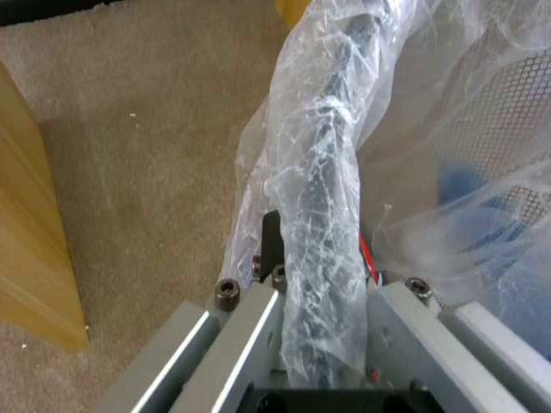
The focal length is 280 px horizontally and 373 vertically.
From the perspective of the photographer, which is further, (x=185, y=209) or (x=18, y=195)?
(x=185, y=209)

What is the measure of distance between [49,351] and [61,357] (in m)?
0.02

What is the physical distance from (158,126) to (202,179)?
0.14 m

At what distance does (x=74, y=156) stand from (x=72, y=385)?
32.5 cm

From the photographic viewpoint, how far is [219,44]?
2.471 ft

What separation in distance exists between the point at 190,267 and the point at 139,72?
400 mm

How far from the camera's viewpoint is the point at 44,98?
60.0 cm

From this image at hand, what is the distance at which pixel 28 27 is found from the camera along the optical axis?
0.67 m

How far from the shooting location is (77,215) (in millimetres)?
513

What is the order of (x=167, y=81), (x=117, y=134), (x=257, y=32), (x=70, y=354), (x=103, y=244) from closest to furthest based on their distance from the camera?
(x=70, y=354), (x=103, y=244), (x=117, y=134), (x=167, y=81), (x=257, y=32)

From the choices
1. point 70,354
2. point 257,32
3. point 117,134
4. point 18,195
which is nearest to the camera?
point 18,195

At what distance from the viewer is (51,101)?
599 mm

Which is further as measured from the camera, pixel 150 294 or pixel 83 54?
pixel 83 54

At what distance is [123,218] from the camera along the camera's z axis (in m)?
0.52

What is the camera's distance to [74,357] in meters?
0.43

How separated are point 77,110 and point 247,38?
43.9 centimetres

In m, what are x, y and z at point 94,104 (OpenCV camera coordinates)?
(-0.394, -0.172, 0.614)

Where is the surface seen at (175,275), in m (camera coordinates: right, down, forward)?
(-0.175, 0.089, 0.499)

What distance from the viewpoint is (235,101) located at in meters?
0.68

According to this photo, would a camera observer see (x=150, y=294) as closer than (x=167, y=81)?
Yes

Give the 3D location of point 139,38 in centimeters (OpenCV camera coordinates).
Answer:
(-34.4, -32.6, 71.5)

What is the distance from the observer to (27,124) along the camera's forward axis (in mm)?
500

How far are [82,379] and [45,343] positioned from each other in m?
0.07
